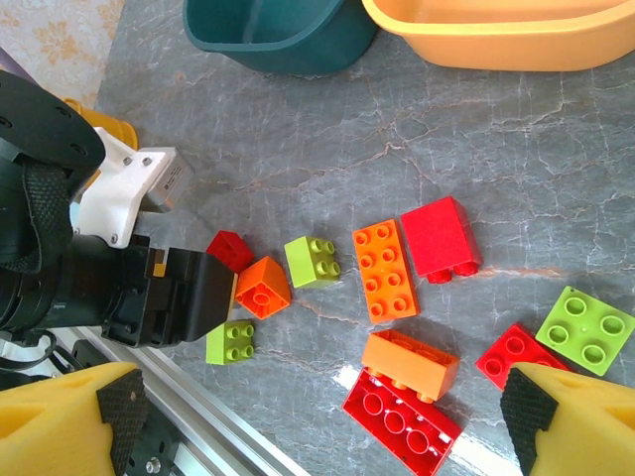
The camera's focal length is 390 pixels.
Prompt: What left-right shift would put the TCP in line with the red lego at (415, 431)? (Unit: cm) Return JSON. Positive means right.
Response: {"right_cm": 5.3}

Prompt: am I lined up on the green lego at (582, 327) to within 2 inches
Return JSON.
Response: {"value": false}

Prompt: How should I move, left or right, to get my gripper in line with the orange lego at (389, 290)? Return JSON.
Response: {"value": "right"}

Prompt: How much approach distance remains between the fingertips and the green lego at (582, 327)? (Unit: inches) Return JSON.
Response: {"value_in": 3.1}

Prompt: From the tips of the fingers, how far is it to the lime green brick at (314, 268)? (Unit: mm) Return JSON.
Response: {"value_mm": 165}

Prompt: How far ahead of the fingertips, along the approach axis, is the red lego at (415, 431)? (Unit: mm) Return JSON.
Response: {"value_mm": 80}

